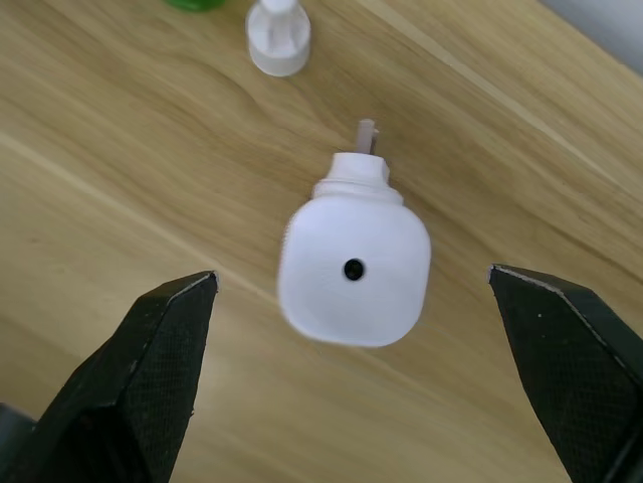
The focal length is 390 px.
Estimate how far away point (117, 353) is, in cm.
6.2
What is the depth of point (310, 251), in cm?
12.6
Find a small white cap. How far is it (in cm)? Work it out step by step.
Location: (278, 37)
Edges: (247, 38), (309, 38)
Size in the image = 309 - 247 = 62 px
True size ≈ 2.7 cm
Depth = focal length * true size / size in the image = 390 * 2.7 / 62 = 17.0 cm
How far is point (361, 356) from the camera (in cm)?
19.1
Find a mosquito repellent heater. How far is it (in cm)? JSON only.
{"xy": [354, 268], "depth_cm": 12.6}
